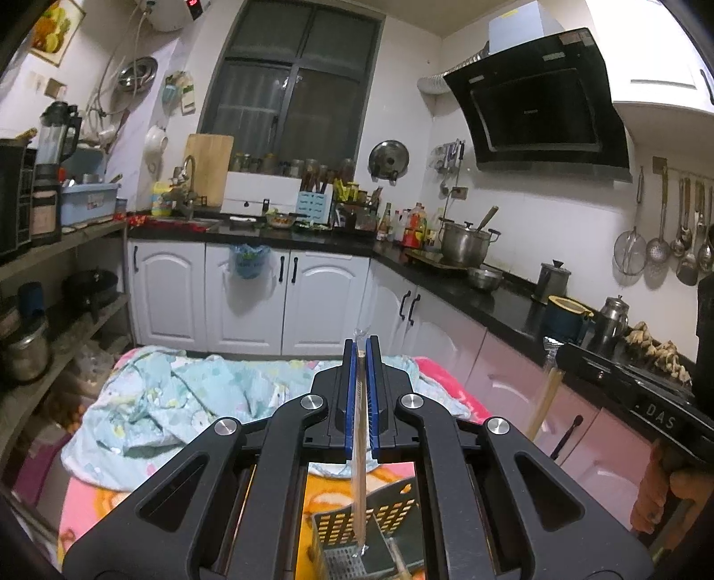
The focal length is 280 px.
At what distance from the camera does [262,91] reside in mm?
1549

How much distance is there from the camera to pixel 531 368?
0.526 m

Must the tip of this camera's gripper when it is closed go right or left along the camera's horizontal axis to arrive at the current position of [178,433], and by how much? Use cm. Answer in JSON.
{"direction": "left", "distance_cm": 26.1}

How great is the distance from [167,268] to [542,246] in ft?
5.682

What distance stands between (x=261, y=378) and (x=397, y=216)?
157.7cm

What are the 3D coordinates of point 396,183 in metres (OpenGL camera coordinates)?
(0.281, 0.724, -1.882)

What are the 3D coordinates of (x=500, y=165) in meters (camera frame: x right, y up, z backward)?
(0.748, 0.615, -1.197)

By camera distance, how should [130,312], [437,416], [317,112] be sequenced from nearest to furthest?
[437,416] < [130,312] < [317,112]

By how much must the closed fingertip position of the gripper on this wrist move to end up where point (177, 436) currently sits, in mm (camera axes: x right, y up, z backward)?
(-261, -187, -160)

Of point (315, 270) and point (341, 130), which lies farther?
point (341, 130)

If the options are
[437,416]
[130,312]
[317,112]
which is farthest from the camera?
[317,112]

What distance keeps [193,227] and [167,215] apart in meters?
0.512

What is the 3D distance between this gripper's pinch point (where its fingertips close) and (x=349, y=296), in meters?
1.303

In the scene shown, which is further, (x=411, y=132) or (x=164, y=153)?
(x=411, y=132)

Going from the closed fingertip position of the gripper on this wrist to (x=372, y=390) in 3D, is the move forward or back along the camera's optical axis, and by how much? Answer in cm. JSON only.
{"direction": "back", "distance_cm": 4.7}

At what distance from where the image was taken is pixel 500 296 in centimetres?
85.7

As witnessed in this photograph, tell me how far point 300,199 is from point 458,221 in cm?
101.8

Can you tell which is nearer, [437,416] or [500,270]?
[437,416]

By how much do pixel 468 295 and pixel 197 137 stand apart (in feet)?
5.722

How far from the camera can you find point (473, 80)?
96.6cm

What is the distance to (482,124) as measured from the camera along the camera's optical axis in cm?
113.7

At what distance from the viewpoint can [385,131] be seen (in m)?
1.750

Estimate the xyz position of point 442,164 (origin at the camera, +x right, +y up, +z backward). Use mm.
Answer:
(581, 819, -1698)

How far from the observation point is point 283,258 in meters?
1.264

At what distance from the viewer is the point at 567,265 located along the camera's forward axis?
902mm

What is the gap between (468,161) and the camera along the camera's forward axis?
1499 millimetres

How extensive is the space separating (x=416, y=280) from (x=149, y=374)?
0.888 metres
